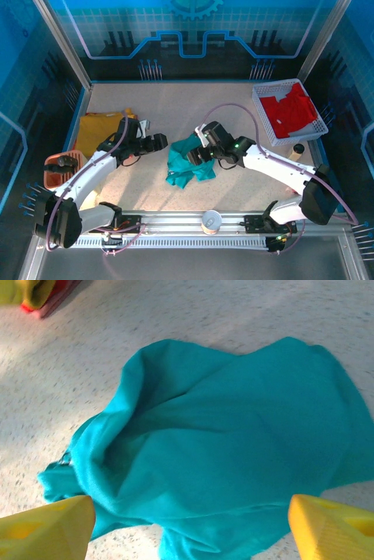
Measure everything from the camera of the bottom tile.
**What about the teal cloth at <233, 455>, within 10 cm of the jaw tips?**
yes

